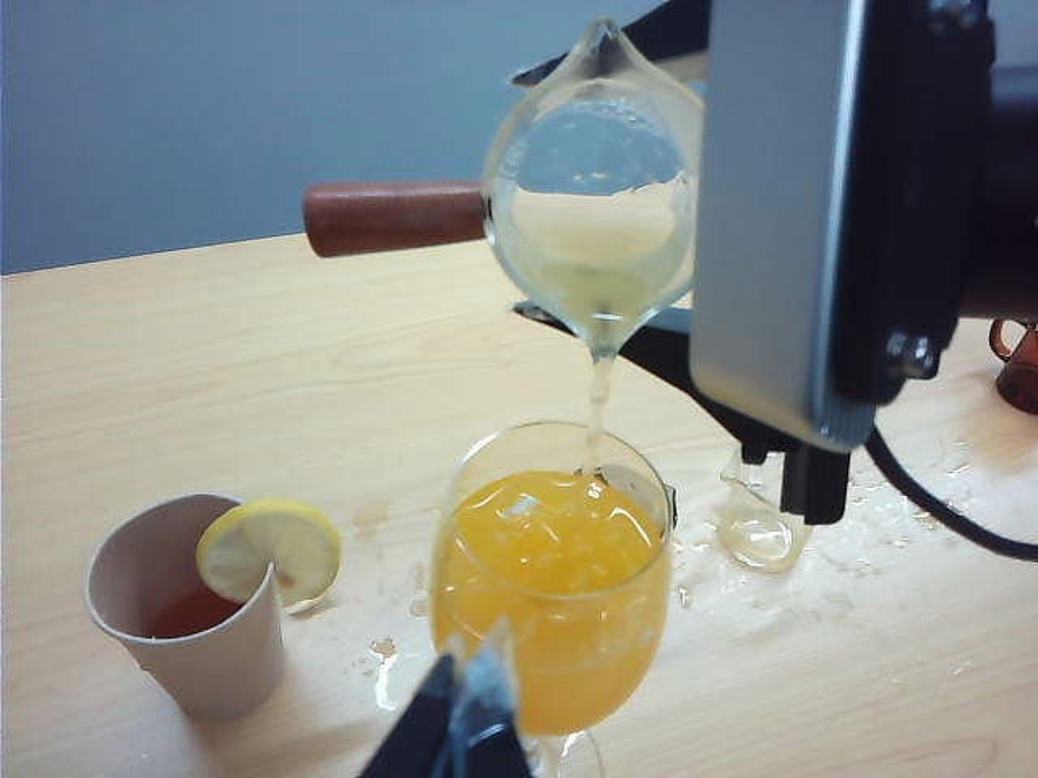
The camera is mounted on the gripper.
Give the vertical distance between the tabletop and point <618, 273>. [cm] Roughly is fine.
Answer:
about 26 centimetres
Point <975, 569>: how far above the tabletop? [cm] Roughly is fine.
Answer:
about 0 centimetres
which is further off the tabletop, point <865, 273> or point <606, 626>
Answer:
point <865, 273>
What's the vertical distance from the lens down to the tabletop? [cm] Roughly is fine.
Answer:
about 36 centimetres
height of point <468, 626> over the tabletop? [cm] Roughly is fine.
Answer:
about 16 centimetres
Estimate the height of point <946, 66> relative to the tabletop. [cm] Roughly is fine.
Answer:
about 33 centimetres
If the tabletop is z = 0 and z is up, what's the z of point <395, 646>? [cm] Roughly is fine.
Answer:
about 0 centimetres
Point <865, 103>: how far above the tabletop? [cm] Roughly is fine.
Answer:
about 33 centimetres
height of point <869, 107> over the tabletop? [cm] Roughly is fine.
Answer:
about 33 centimetres
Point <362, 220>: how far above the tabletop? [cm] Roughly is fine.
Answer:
about 27 centimetres
